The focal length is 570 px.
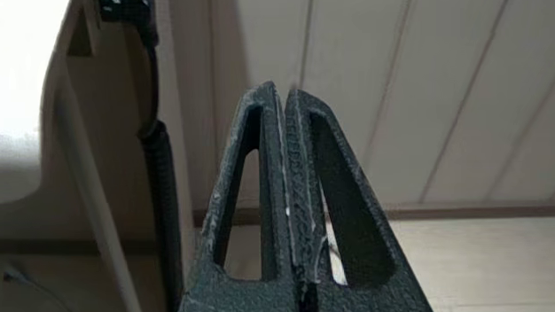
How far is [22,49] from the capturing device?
29.6cm

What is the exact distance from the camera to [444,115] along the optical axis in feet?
2.674

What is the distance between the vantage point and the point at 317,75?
731mm

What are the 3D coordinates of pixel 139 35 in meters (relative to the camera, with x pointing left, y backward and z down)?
(0.107, -0.434, -0.094)

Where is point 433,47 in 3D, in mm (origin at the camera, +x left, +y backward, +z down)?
(-182, -685, -128)

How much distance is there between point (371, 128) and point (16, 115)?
629 mm

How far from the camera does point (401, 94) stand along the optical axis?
0.765 metres

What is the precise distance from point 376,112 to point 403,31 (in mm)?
159

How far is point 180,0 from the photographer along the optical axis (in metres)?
0.621

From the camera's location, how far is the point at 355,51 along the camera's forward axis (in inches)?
26.93

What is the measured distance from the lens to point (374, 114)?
80.7 cm

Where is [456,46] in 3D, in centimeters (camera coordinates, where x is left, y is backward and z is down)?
(-20.8, -68.6, -12.9)

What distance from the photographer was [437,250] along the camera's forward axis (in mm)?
1030

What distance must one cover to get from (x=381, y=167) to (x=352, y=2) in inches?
14.68

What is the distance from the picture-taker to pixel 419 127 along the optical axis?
835 mm

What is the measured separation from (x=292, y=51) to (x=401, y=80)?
5.73 inches
